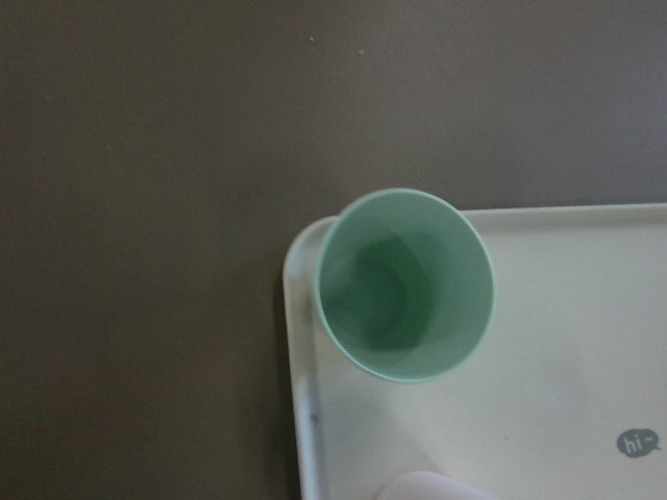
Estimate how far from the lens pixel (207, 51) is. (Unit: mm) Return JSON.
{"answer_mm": 286}

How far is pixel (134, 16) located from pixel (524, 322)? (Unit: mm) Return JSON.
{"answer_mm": 290}

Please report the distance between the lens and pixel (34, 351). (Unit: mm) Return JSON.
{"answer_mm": 247}

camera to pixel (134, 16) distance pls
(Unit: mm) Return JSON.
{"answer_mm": 283}

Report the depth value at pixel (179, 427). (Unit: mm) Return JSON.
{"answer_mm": 251}

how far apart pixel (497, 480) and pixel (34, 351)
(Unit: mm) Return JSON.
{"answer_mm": 255}

